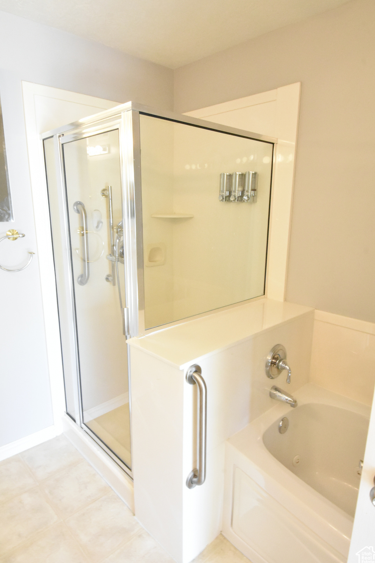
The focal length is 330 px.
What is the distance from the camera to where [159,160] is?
1.78m

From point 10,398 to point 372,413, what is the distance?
1930 mm

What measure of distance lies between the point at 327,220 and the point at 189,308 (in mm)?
863

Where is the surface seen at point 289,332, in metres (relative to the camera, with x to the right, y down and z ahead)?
(0.52, 0.26, 1.68)

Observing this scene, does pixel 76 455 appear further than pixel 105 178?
Yes

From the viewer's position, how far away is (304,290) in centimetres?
186

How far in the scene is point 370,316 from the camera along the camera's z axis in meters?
1.62

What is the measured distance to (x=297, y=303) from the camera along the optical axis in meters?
1.90

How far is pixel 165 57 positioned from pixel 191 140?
0.82 m

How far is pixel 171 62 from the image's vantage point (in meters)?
2.22

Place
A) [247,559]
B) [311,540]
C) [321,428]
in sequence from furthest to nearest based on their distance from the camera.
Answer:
[321,428], [247,559], [311,540]

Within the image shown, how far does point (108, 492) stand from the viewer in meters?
1.74

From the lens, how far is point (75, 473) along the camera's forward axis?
6.08ft

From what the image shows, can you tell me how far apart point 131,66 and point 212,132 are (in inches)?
35.7

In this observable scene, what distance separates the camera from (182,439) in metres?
1.23

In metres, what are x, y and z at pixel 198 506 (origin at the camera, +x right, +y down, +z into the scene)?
(0.05, 0.93, 1.36)

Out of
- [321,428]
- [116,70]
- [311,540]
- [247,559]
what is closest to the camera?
[311,540]

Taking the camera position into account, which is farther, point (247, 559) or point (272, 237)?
point (272, 237)

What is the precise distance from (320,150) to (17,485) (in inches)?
94.3

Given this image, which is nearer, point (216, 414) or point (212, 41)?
point (216, 414)

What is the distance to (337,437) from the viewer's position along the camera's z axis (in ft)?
5.51

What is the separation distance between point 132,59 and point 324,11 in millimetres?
1160

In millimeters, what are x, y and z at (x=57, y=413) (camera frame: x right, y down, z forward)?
(-846, 858, 2127)
